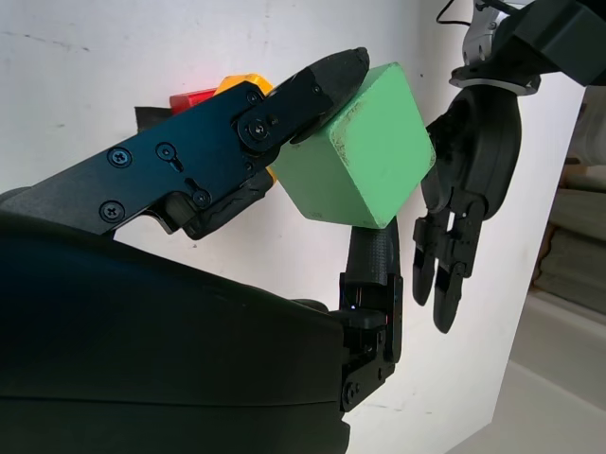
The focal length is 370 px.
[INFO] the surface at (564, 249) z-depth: 1781mm
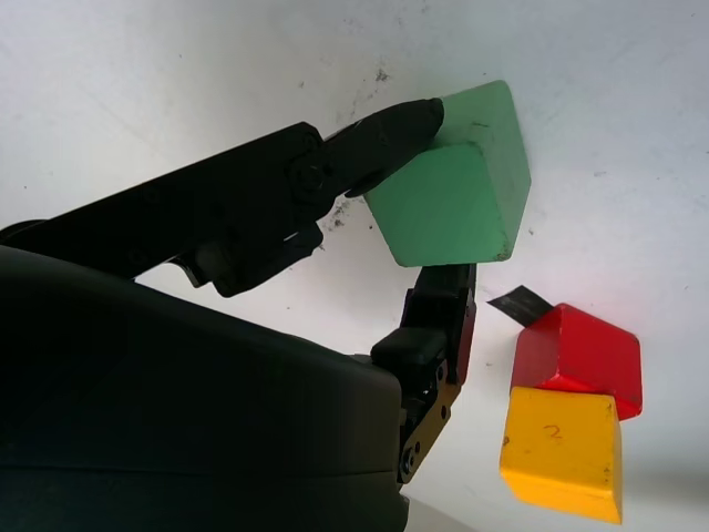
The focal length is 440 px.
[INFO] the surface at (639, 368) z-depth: 233mm
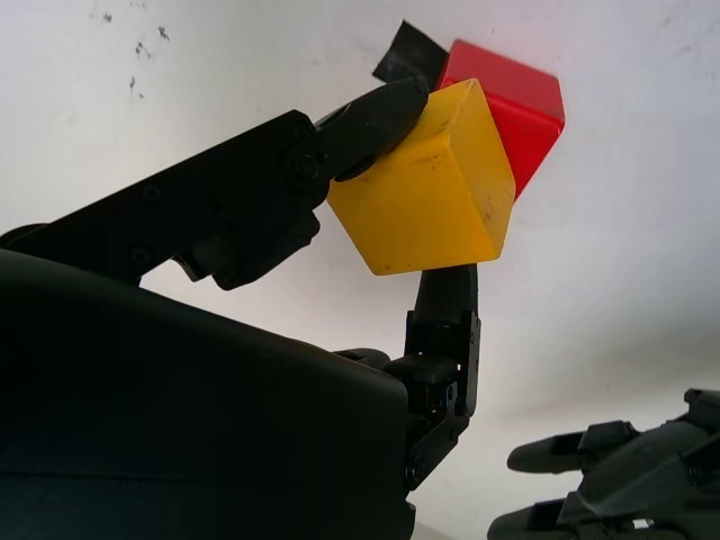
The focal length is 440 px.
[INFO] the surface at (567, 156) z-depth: 221mm
